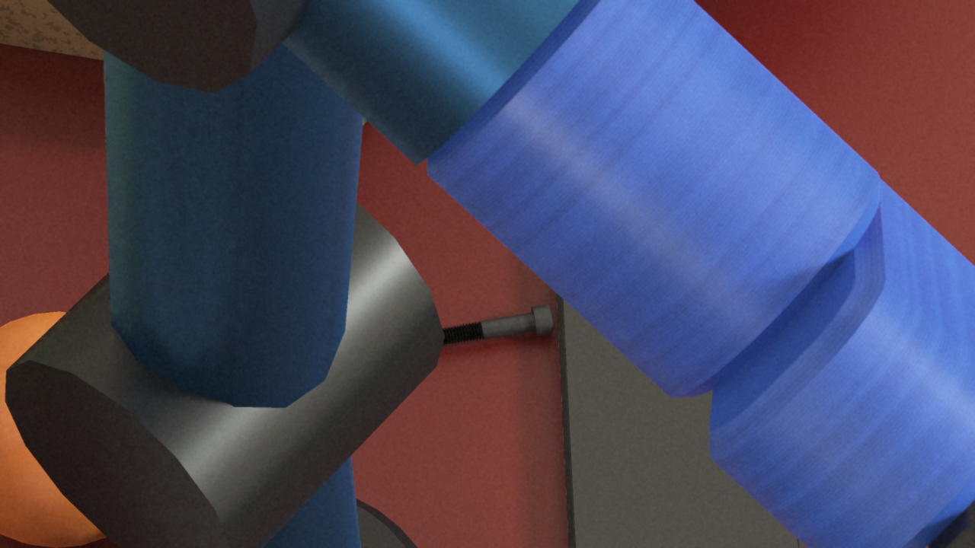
depth gap the bolt at pixel (x=503, y=326) vs pixel (x=43, y=443) (inches) ... 8
depth gap pixel (x=837, y=52) vs pixel (x=726, y=145) (inches) ... 20
estimated depth of pixel (x=382, y=221) (inches) ... 44
pixel (x=899, y=184) observed depth (inches) ... 44
pixel (x=588, y=415) distance from viewpoint (inches) ... 42
sensor-to-pixel (x=89, y=536) distance (inches) ... 40
pixel (x=837, y=52) distance from pixel (x=588, y=415) (inches) ... 7
